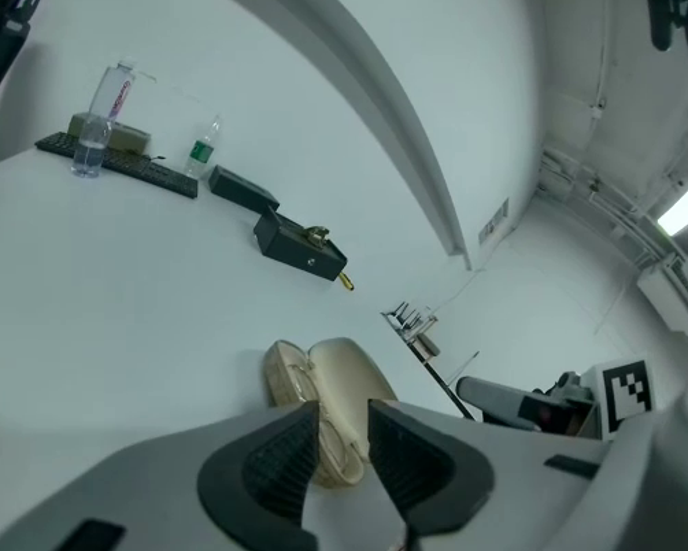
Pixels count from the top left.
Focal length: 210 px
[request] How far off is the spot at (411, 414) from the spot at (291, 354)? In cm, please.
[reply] ~15.2 cm
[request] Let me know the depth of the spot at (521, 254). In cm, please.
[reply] About 227.6 cm.
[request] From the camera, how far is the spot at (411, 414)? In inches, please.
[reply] About 3.2 in from the camera.
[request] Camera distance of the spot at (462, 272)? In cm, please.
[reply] Roughly 253.8 cm.
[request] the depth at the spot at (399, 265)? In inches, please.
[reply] Close to 69.1 in.
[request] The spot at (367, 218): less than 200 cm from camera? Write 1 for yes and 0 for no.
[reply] 1
